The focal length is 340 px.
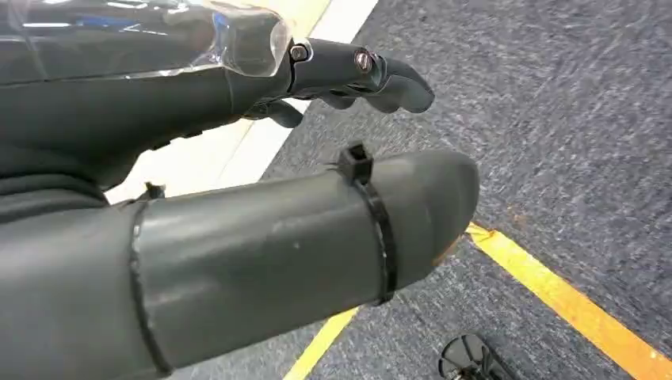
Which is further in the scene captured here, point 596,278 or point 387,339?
point 387,339

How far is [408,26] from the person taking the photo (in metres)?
0.660

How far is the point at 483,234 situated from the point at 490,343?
0.141 metres

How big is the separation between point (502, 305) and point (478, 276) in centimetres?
4.7

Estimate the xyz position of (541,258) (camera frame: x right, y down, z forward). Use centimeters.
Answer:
(24.6, 8.2, 41.5)

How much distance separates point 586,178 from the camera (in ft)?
1.320

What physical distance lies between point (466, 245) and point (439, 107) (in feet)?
0.765

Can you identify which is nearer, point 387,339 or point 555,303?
point 555,303

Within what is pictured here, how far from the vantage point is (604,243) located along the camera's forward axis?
0.376 meters

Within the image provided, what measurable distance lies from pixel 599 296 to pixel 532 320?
0.253 ft

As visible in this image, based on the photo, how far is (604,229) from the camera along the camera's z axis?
379mm

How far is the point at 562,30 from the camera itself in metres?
0.463

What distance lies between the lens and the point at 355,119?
0.696m

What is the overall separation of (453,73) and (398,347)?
0.451 metres

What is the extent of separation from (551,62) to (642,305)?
0.320m

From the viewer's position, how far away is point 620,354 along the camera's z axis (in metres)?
0.346

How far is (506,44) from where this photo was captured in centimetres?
51.4

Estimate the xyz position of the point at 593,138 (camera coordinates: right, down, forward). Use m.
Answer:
(0.305, -0.065, 0.407)

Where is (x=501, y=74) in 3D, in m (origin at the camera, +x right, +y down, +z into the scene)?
(0.239, -0.176, 0.507)

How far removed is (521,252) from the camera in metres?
0.432
